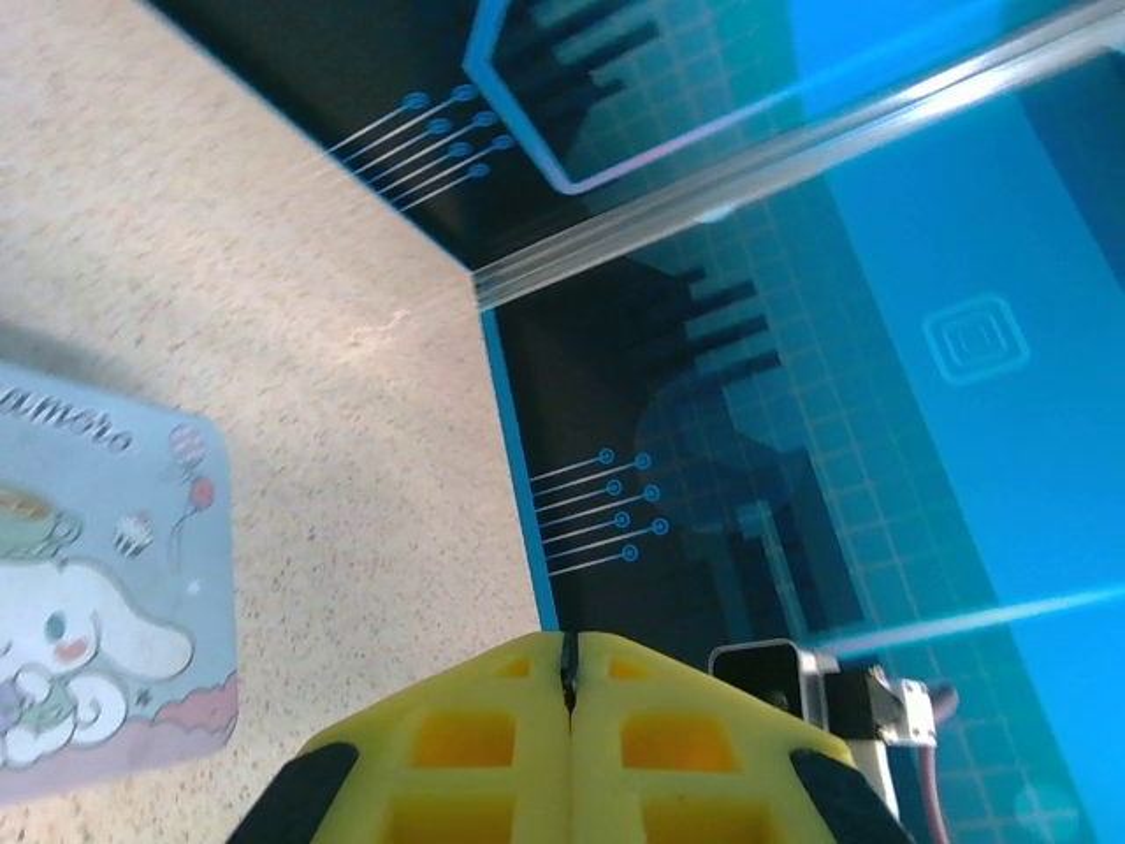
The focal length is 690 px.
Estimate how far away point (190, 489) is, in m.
0.26
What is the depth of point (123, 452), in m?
0.24
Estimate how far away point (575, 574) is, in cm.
75.2
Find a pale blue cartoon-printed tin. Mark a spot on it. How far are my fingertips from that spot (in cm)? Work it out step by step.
Where the fingertips would meet: pixel (571, 672), depth ≈ 9.3 cm
Pale blue cartoon-printed tin: pixel (118, 684), depth ≈ 21.6 cm
Forward = object depth − fingertip depth = 21.6 − 9.3 = 12.3 cm
Right of the fingertips ≈ -14.3 cm
Down from the fingertips ≈ 5.0 cm
Distance = √(forward² + right² + down²) = √(12.3² + (-14.3)² + 5.0²) = 19.5 cm
